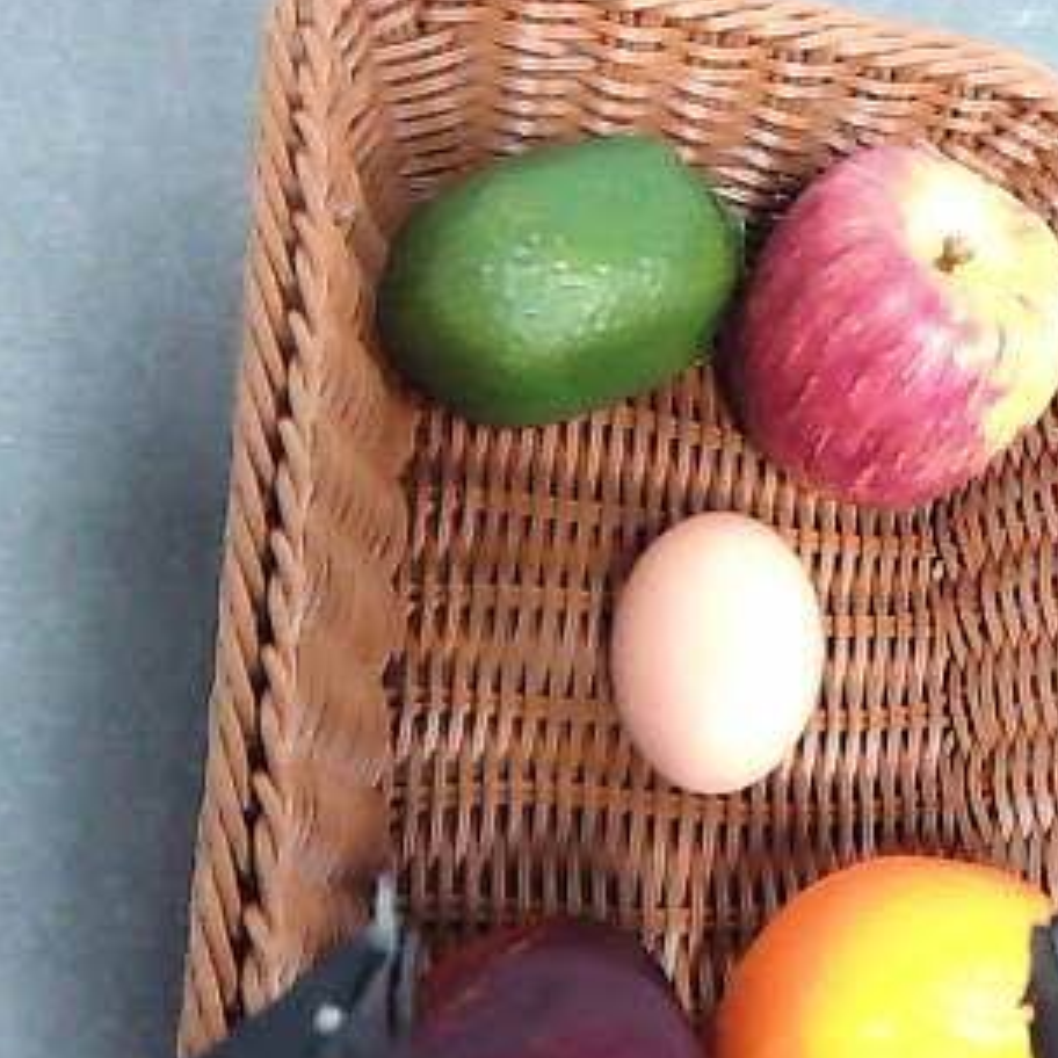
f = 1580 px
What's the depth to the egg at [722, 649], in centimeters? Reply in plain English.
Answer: The egg at [722, 649] sits 31.2 cm from the camera.
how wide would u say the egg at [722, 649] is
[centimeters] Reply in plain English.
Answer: The real width of the egg at [722, 649] is roughly 4.2 cm.
